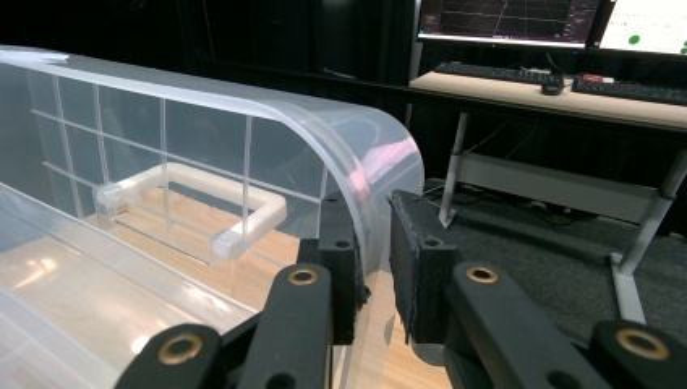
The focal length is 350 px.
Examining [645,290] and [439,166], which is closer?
[645,290]

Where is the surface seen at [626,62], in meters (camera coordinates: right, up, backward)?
(1.148, 0.535, -1.416)

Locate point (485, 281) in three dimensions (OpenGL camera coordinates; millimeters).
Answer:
(27, -17, -67)

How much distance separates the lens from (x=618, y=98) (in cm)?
103.0

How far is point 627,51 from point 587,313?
2.980 ft

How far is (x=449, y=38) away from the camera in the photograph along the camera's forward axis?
4.345 feet

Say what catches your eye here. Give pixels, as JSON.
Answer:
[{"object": "white handle", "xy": [226, 190]}]

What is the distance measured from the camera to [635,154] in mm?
1623

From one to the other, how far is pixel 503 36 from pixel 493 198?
3.235 ft

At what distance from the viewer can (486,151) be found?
1.767 m

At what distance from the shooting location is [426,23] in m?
1.335

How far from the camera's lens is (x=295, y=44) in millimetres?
1408

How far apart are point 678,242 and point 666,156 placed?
0.438 m

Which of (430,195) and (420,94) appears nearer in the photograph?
(420,94)

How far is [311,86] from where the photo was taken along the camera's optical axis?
118.7 centimetres

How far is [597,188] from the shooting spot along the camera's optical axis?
1413 mm

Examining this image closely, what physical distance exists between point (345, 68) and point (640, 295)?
1.635m

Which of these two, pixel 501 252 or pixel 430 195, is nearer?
pixel 501 252
